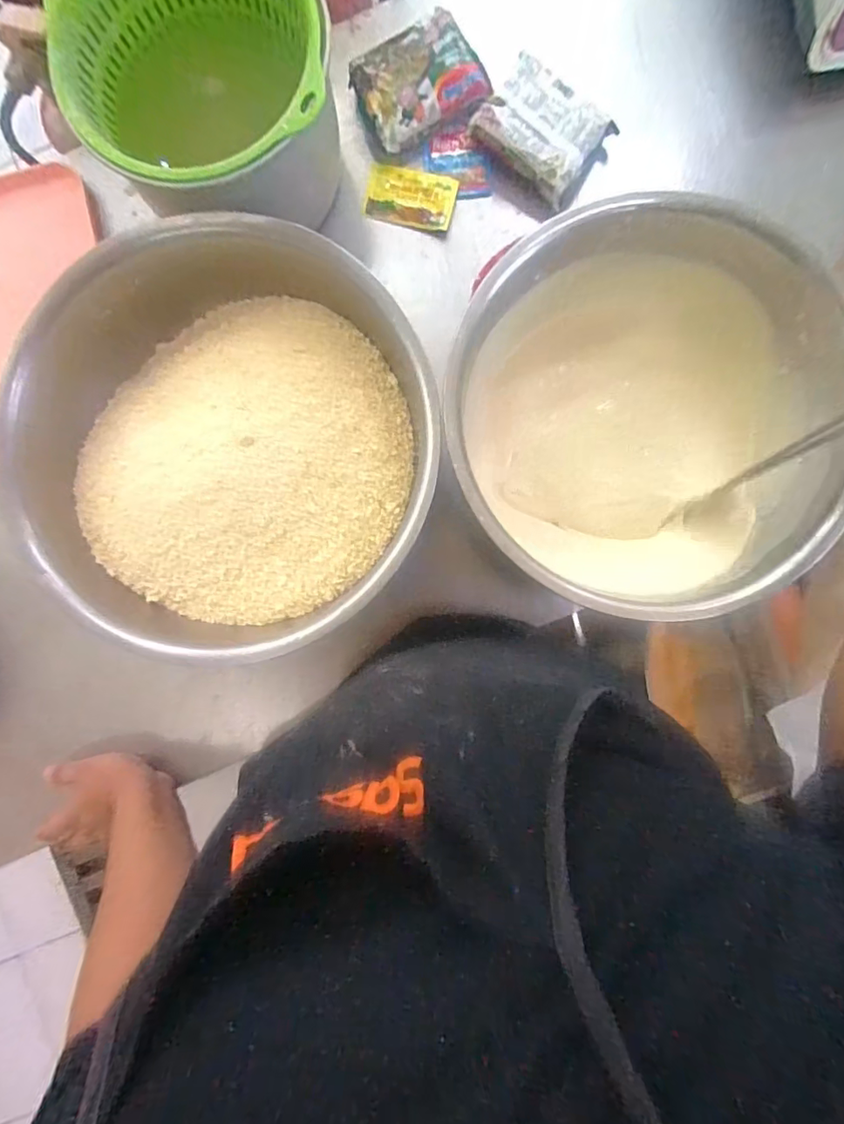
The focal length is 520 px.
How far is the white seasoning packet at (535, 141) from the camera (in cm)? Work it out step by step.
Edges: (479, 107), (579, 188)
Actual span ~ 13.5 cm
Span in the image = sqrt((579 - 479)**2 + (188 - 107)**2) = 129 px
Distance = focal length * actual span / span in the image = 520 * 13.5 / 129 = 54.4 cm
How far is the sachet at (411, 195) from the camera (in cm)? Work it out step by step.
Edges: (366, 187), (455, 209)
Actual span ~ 10.0 cm
Span in the image = sqrt((455 - 366)**2 + (209 - 187)**2) = 92 px
Distance = focal length * actual span / span in the image = 520 * 10.0 / 92 = 56.5 cm
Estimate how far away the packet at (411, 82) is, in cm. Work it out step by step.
Edges: (363, 123), (476, 53)
Actual span ~ 14.1 cm
Span in the image = sqrt((476 - 363)**2 + (123 - 53)**2) = 133 px
Distance = focal length * actual span / span in the image = 520 * 14.1 / 133 = 55.1 cm
